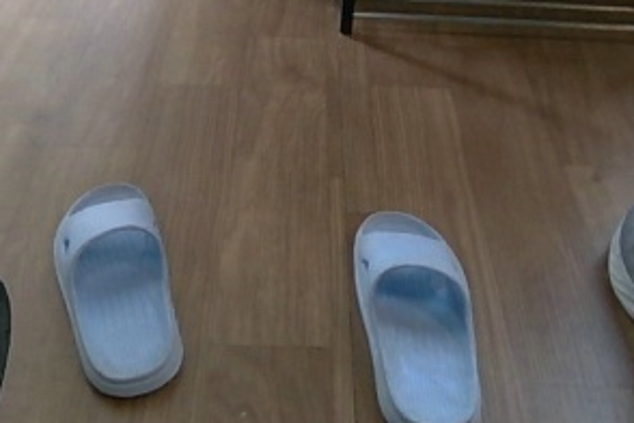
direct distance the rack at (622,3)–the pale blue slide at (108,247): 87.1 cm
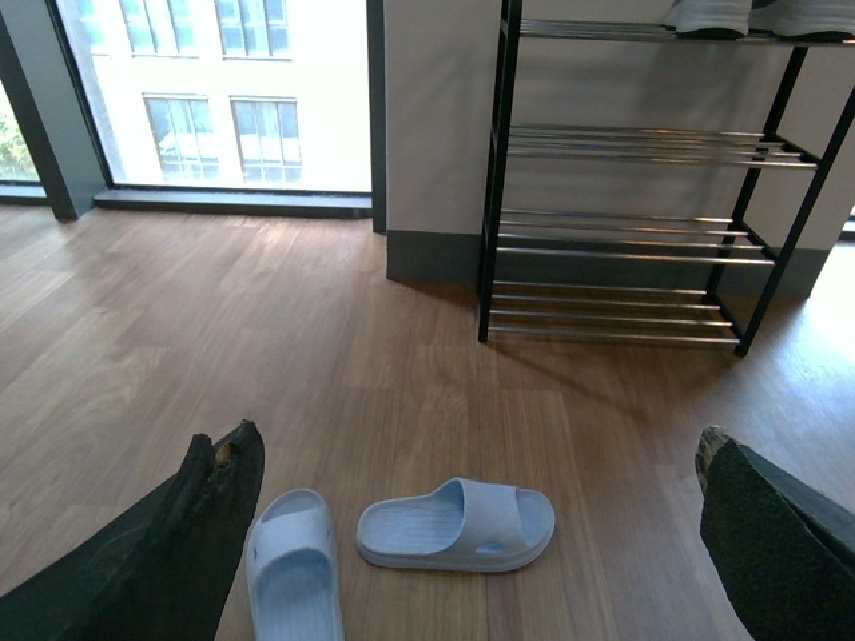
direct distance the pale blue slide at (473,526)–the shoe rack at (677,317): 67.6 cm
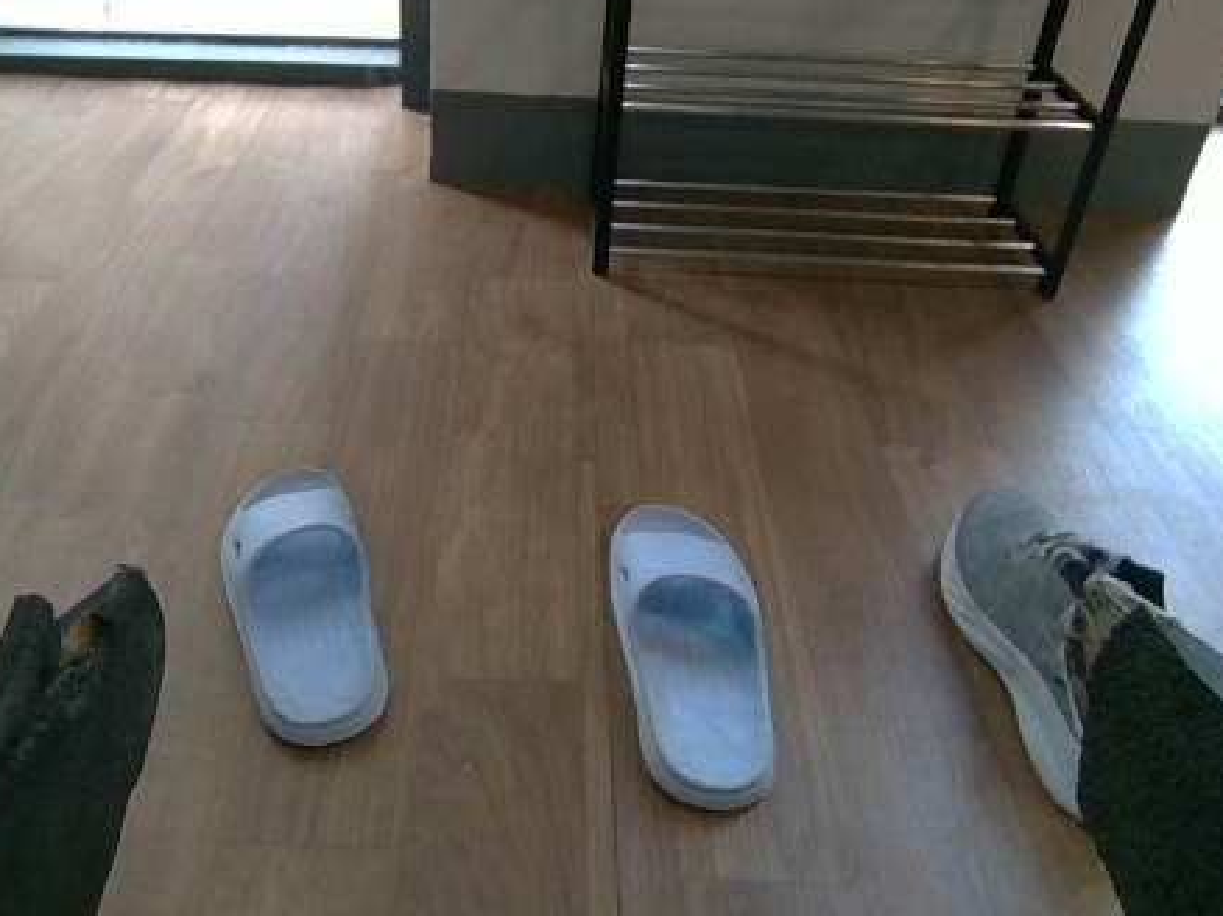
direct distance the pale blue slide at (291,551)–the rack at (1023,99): 99.5 cm
